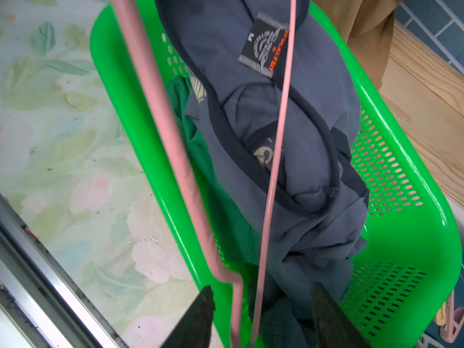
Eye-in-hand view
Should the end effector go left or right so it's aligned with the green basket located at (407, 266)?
Right.
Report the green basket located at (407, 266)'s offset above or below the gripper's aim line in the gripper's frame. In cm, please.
9.5 cm down.
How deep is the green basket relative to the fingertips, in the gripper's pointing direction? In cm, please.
9.9 cm.
